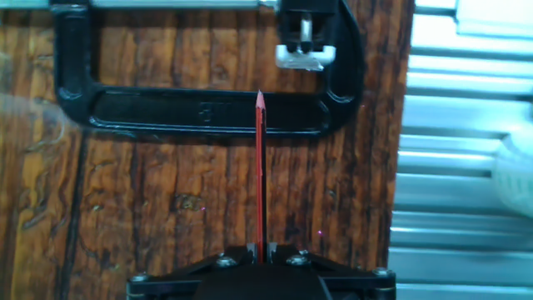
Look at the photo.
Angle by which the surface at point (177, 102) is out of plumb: 88°
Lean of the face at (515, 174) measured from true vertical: 14°
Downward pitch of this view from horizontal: 84°
